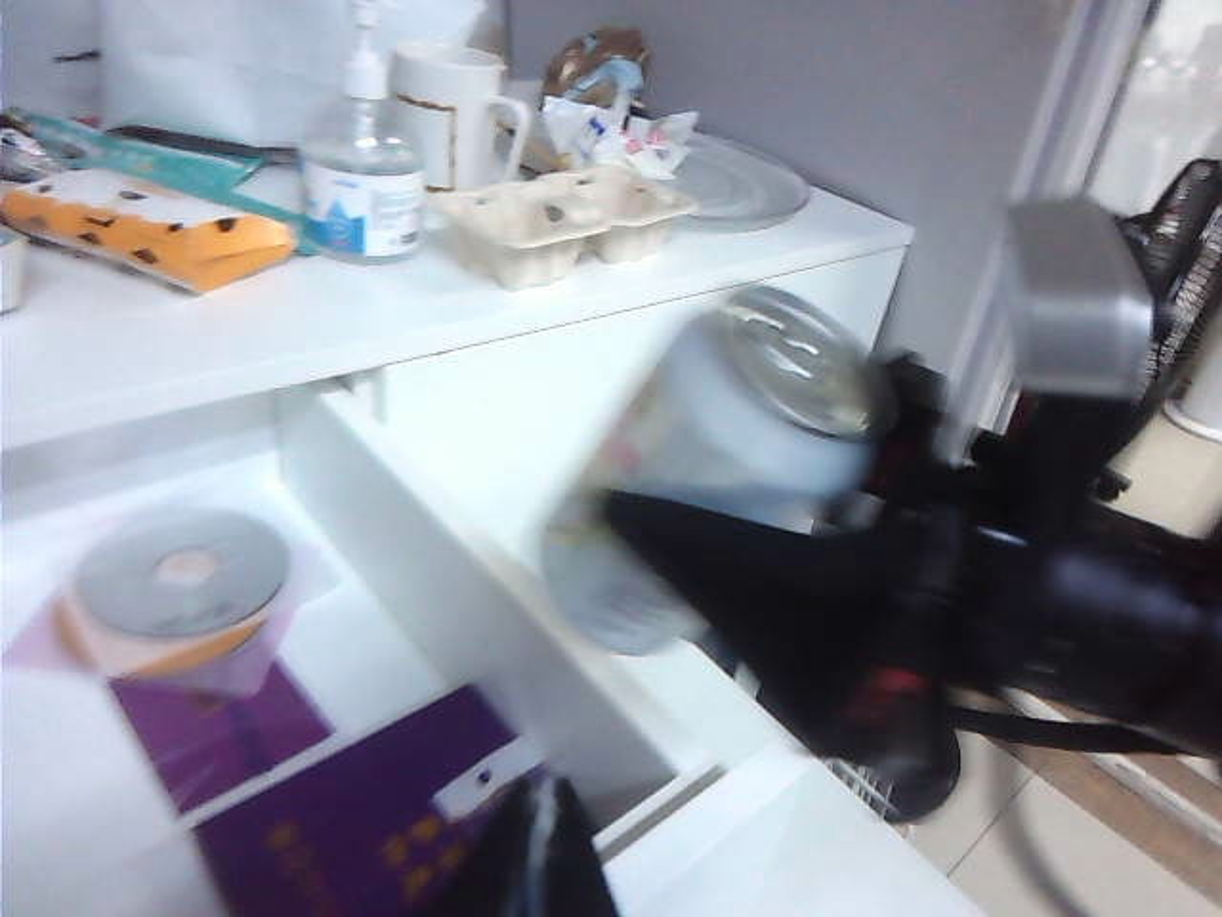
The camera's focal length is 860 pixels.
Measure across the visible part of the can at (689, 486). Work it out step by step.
Physical size ≈ 12.1 cm
Opposite edges: (563, 613), (845, 331)
Apparent size = sqrt((845 - 563)^2 + (613 - 331)^2) = 399 px
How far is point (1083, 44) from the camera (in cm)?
77.2
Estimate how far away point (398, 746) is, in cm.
47.0
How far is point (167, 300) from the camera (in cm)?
52.6
